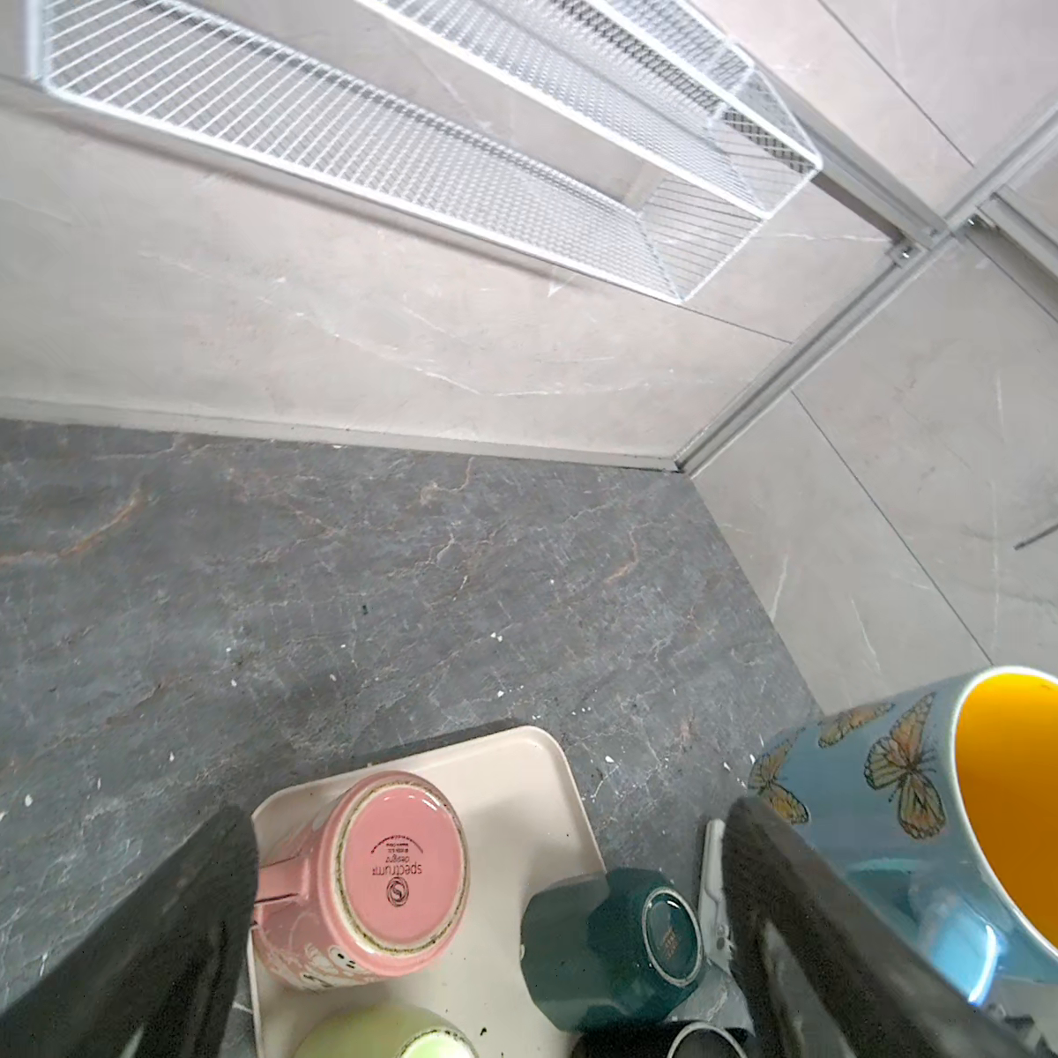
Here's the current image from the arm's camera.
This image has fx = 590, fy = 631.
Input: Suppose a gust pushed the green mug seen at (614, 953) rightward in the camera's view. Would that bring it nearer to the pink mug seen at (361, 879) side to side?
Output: no
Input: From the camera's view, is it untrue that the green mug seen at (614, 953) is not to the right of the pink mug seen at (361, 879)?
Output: yes
